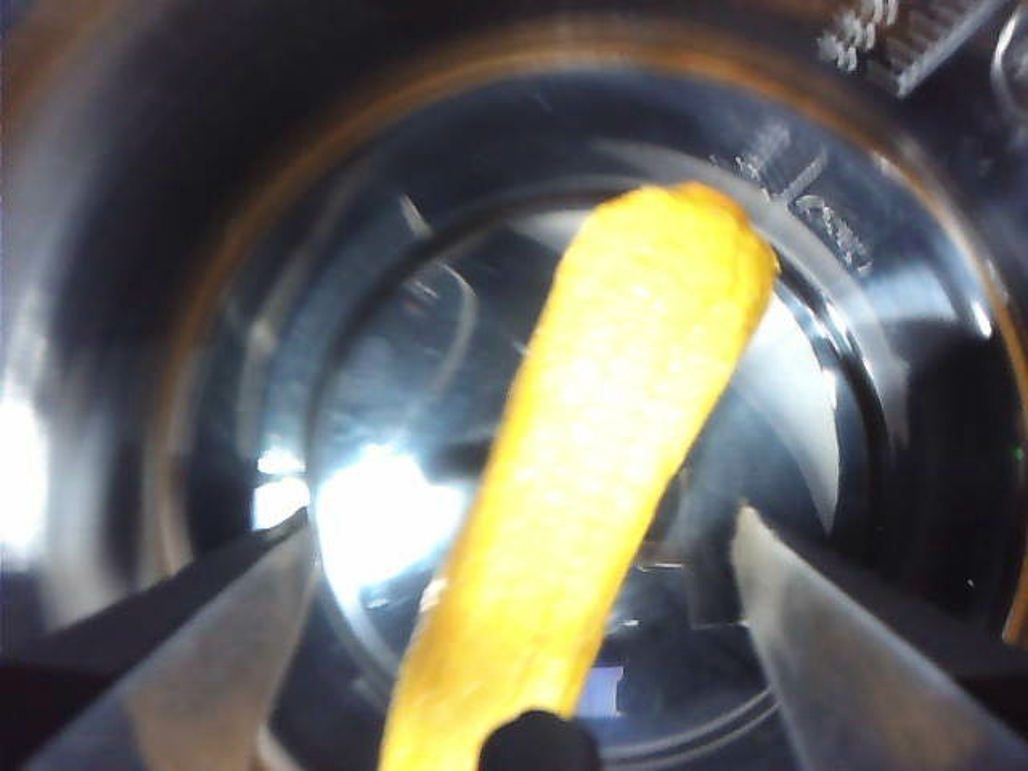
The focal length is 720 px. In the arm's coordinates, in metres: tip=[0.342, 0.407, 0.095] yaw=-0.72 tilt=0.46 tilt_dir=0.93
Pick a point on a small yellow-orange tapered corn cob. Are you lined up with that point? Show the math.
Small yellow-orange tapered corn cob: pixel (603, 466)
Going straight down, the gripper lands at: (526, 523)
Gap right in the picture ≈ 0.013 m
Gap up in the picture ≈ 0.010 m
Picture right, in the arm's axes = (cos(yaw), sin(yaw)) = (cos(-0.72), sin(-0.72)) = (0.752, -0.659)
Picture up, in the arm's axes = (-sin(yaw), cos(yaw)) = (0.659, 0.752)
Move = gap right * picture right + gap up * picture up = 0.013 * (0.752, -0.659) + 0.010 * (0.659, 0.752) = (0.016, -0.001) m
Goal = tip + move = (0.342, 0.407) + (0.016, -0.001) = (0.358, 0.406) m
Distance to move = sqrt(0.016^2 + (-0.001)^2) = 0.016 m
Lined up (within 0.02 m)? 0.016 < 0.02, so yes
